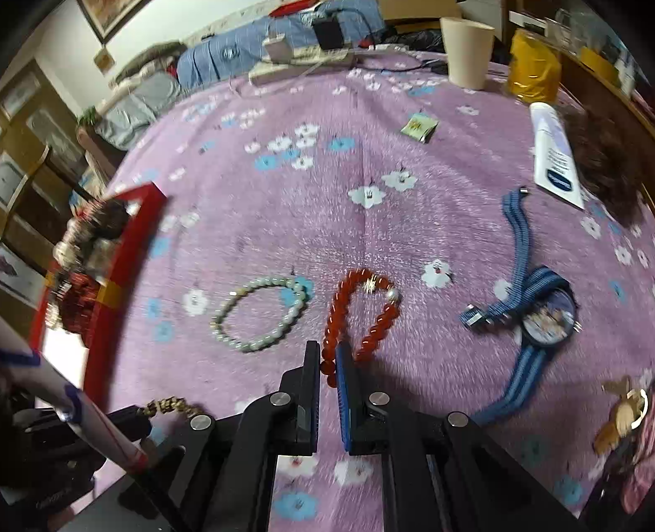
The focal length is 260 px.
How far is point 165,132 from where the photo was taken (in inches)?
15.73

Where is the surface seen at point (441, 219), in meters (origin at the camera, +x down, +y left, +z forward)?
(-0.034, -0.080, 0.168)

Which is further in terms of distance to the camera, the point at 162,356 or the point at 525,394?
the point at 162,356

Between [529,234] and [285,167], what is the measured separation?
0.207 metres

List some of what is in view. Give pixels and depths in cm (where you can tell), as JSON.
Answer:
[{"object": "small keychain", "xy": [623, 411]}, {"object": "power strip", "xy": [303, 62], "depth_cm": 32.7}, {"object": "pale green bead bracelet", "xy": [261, 315]}, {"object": "yellow bag", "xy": [532, 65]}, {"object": "beige cup", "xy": [467, 53]}, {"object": "red bead bracelet", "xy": [362, 311]}]

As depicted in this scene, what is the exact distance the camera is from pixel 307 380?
3.49 inches

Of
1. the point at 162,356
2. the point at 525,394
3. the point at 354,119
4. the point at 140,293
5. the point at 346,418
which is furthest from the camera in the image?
the point at 354,119

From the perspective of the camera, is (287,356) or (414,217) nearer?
(287,356)

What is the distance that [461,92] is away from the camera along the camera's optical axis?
248mm

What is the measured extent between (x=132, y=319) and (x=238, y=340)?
131mm

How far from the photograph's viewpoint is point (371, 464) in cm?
10.6

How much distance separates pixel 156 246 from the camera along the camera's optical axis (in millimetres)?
225

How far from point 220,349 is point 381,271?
0.392ft

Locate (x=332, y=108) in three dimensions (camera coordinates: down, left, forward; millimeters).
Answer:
(-191, -7, 268)

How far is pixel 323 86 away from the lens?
12.19 inches

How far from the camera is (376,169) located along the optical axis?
0.202 metres

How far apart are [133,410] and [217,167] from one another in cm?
25.6

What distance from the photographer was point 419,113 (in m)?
0.231
